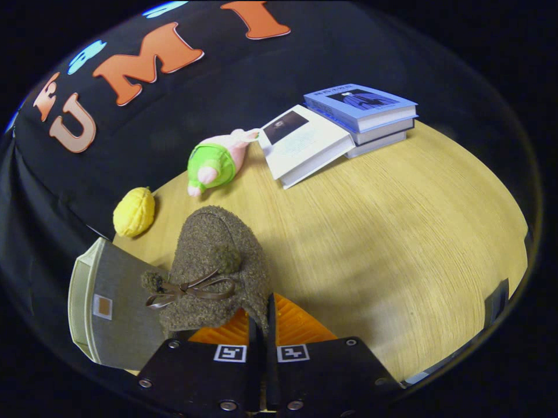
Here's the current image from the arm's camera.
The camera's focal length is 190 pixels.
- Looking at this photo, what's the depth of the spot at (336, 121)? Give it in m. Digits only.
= 0.331
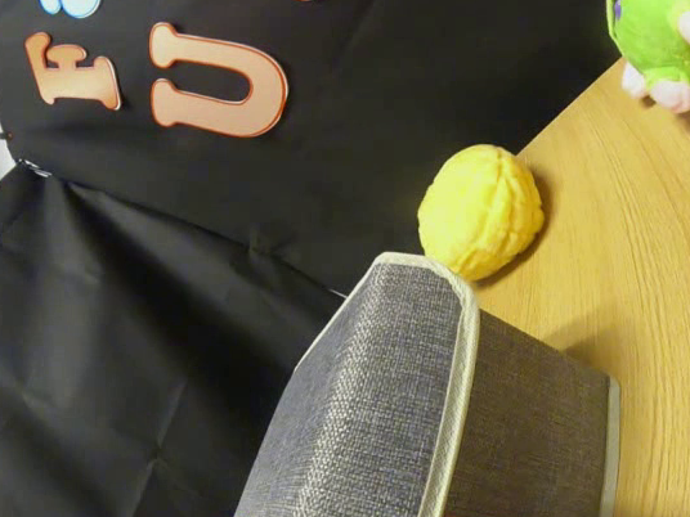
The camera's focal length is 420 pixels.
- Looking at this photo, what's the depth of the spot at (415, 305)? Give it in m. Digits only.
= 0.159
